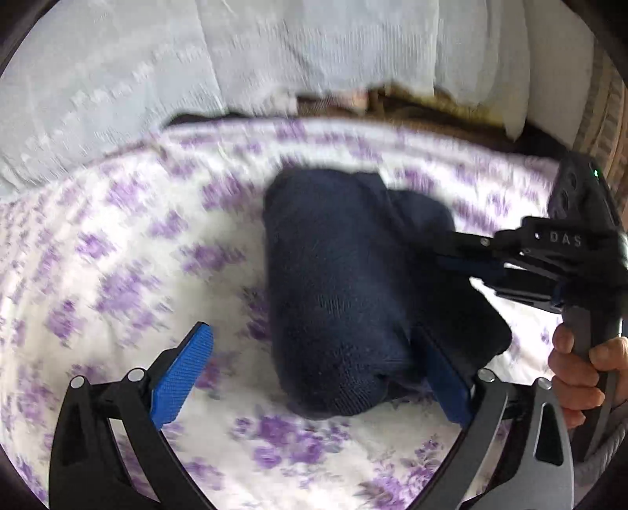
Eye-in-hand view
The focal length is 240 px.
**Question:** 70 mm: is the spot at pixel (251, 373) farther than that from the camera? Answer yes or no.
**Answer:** yes

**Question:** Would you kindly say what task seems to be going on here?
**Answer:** Someone seems to be using a hand-held gripper to handle a piece of folded fabric.

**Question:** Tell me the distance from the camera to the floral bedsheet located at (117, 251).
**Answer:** ~205 mm

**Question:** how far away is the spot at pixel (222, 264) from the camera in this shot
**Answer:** ~206 mm

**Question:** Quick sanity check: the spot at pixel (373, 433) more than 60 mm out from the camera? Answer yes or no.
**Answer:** yes

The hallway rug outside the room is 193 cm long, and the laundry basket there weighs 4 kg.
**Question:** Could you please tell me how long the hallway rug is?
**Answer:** 193 cm

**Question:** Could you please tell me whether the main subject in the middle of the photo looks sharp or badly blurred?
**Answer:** Fairly sharp

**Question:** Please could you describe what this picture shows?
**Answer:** A dark, folded piece of fabric lies on a white cloth with purple flowers, with black gripper jaws with blue pads in front and a hand holding a black device marked "DAS" at the right.

